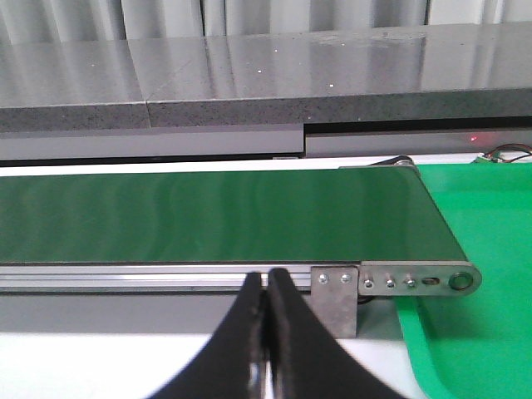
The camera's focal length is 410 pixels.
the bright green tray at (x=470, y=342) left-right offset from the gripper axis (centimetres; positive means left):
-14.8
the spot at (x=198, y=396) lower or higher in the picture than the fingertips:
lower
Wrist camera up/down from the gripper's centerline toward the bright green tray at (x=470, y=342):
down
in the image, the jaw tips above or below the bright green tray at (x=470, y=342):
above
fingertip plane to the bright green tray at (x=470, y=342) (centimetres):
14.9
